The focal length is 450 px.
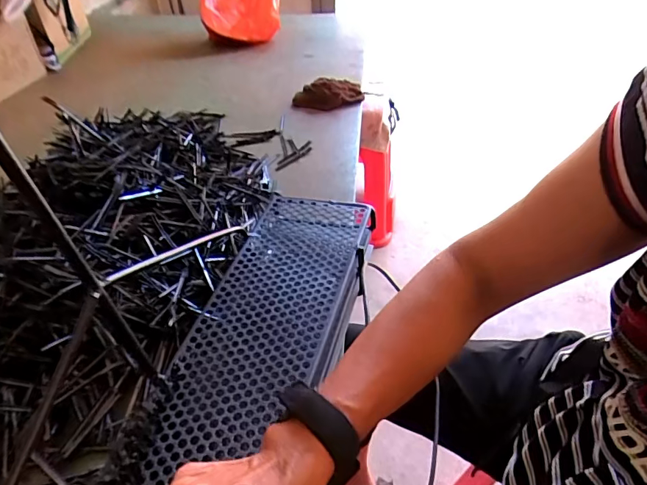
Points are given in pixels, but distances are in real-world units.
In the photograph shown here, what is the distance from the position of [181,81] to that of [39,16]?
0.364 meters

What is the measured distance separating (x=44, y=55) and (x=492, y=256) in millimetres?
1205

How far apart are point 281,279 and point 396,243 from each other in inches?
38.61

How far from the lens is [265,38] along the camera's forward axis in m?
1.171

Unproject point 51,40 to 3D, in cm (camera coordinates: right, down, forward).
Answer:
(-67.3, -50.2, 111.4)

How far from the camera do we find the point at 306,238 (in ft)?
1.855

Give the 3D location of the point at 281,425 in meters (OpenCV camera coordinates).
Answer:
(-0.029, 0.125, 0.307)

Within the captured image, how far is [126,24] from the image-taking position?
129.1 centimetres

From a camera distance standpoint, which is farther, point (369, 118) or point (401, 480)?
point (369, 118)

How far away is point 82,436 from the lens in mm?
458

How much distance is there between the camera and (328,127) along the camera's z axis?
0.917 meters

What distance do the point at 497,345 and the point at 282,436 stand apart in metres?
0.369

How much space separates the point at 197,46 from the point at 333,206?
2.691ft

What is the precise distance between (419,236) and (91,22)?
1142 mm

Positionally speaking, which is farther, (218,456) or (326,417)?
(218,456)

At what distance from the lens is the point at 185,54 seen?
121.8cm

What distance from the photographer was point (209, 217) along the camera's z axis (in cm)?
63.2

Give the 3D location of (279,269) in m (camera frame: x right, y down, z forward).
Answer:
(-0.052, 0.032, 0.529)

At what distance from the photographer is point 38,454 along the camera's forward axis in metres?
0.453

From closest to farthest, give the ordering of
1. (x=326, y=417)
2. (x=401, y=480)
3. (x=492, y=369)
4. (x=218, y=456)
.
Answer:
(x=326, y=417) < (x=218, y=456) < (x=492, y=369) < (x=401, y=480)

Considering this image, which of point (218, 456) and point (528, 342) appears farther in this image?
point (528, 342)

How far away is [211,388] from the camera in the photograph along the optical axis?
0.422 meters

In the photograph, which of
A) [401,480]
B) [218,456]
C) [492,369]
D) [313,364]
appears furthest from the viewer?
[401,480]
